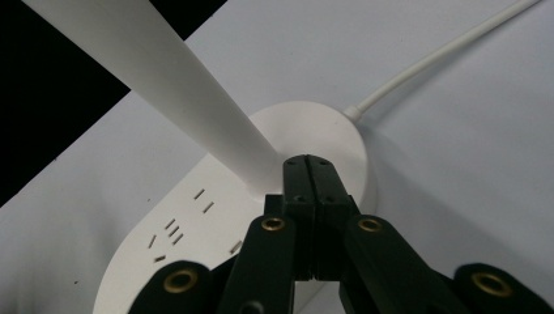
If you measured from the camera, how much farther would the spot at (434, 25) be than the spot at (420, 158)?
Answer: about 1.6in
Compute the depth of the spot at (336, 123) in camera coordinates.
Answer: about 6.0in
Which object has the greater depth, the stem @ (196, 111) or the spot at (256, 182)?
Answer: the spot at (256, 182)
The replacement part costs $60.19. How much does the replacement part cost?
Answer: The replacement part costs $60.19.
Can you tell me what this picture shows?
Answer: A dark gripper hovers over a smooth white base with slots in it, a thick post rising from it and a cable trailing away across a pale surface.
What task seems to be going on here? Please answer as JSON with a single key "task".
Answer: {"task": "reaching toward a white device with a gripper"}
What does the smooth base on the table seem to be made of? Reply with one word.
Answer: Plastic
